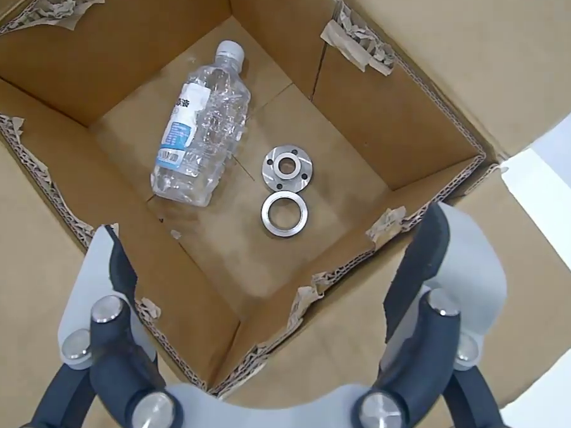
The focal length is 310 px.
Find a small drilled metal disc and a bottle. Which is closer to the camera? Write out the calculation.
Small drilled metal disc: pixel (300, 176), depth ≈ 34.8 cm
Bottle: pixel (207, 120), depth ≈ 31.4 cm
Compare the depths: 31.4 < 34.8
Closer to the camera: bottle
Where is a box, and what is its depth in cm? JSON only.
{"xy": [415, 30], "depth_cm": 19.4}
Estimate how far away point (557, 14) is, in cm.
17.7
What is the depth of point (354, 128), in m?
0.32
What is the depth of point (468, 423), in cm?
7.2
